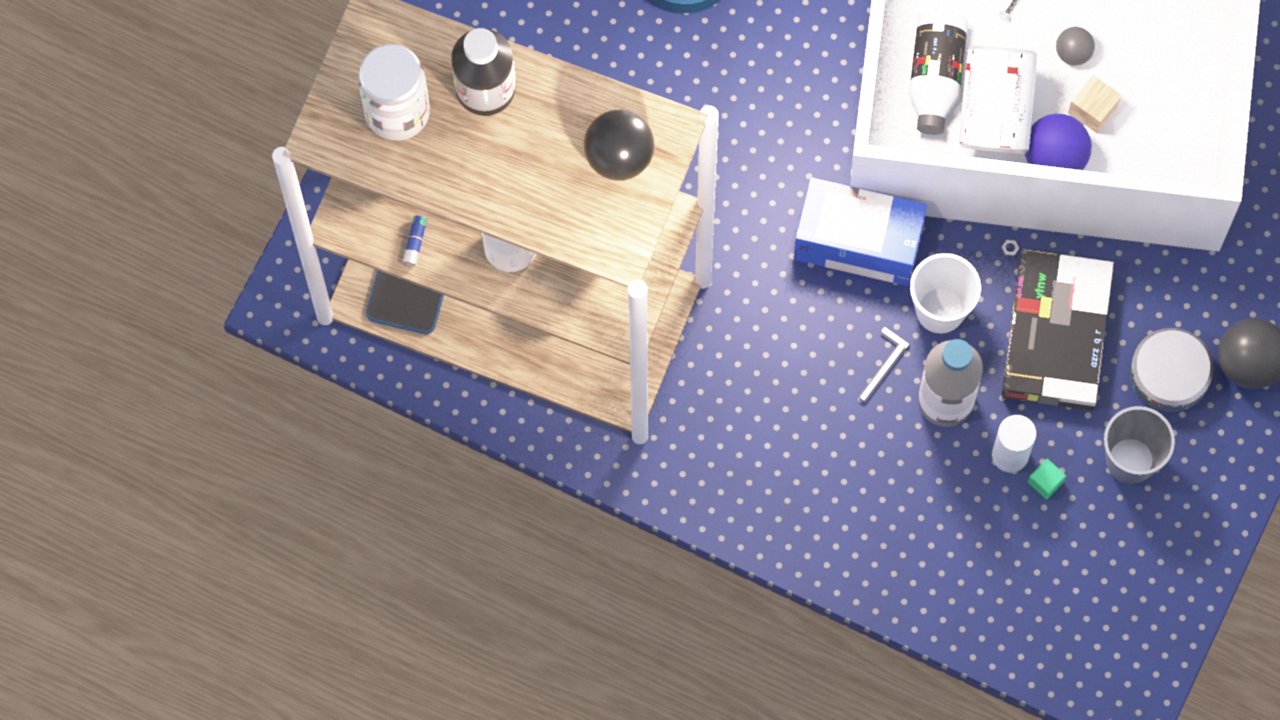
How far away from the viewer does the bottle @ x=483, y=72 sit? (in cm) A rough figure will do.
approx. 380 centimeters

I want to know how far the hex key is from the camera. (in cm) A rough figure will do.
approx. 436 centimeters

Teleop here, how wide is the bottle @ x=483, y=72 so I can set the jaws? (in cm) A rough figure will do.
approx. 6 centimeters

